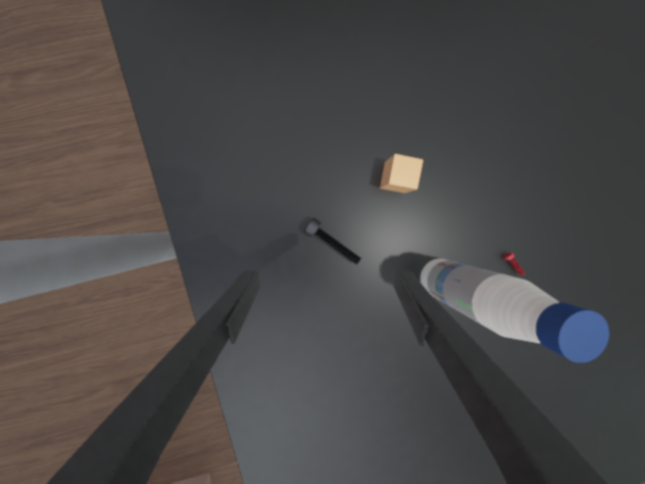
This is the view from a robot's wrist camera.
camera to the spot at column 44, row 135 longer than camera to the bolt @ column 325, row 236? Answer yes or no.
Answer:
yes
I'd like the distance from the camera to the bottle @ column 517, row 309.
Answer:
0.151 m
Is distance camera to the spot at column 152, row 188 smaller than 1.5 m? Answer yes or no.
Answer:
yes
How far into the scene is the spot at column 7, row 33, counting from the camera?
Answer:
0.987 m
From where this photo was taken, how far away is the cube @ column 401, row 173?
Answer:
0.226 m
